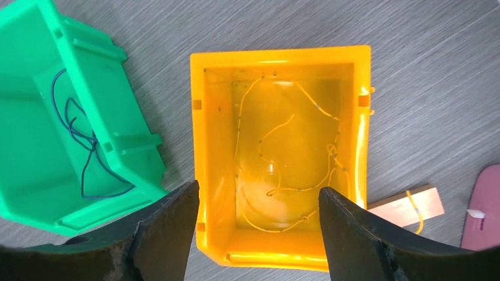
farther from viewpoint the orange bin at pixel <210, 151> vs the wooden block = wooden block
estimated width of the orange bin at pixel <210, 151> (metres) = 0.119
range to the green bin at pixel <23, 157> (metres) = 0.255
